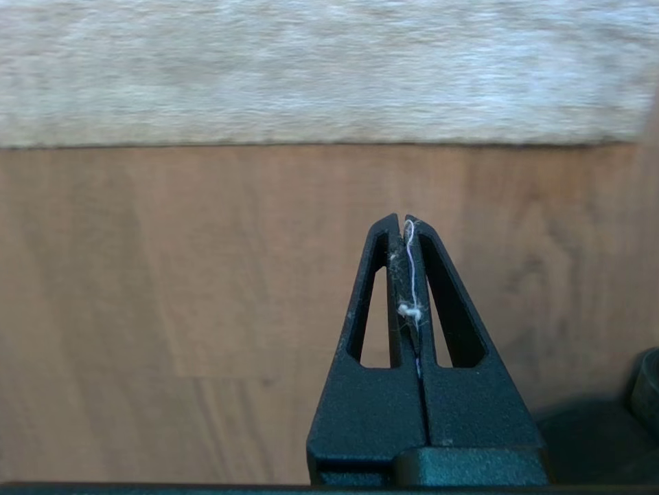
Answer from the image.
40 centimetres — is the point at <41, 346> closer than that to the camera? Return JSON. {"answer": false}
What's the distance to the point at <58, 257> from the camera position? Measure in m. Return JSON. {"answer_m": 0.520}
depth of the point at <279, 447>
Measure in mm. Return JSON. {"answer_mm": 599}
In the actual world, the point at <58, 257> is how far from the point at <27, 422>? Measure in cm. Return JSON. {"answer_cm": 27.2}
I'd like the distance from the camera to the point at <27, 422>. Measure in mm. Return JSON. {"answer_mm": 630}
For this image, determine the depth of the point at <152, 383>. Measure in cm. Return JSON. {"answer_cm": 57.8}
